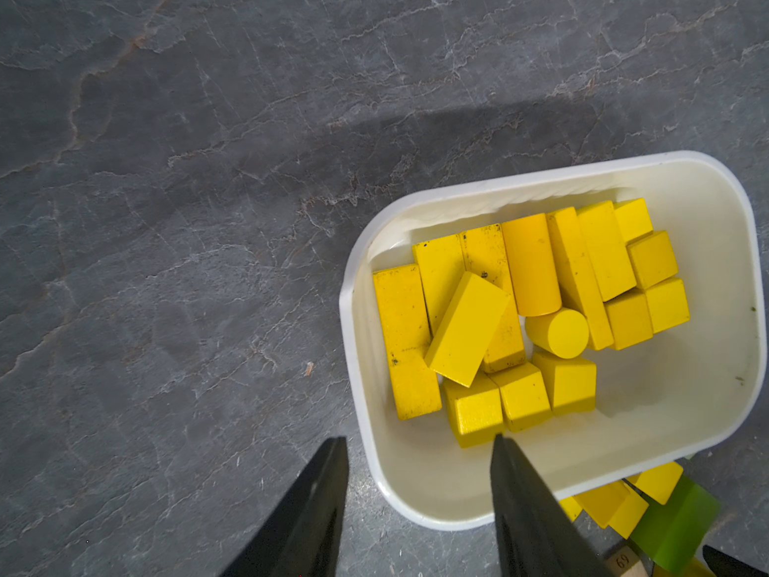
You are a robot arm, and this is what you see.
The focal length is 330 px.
Q1. If a hook dragged the yellow cube near x=651, y=251 horizontally until it reached the nearer side edge of the picture, would it move right or left?
A1. right

Q2. If a marble started at the yellow cube near x=651, y=251 and rolled straight toward the right edge of the photo, would it cross the photo's centre line?
A2. no

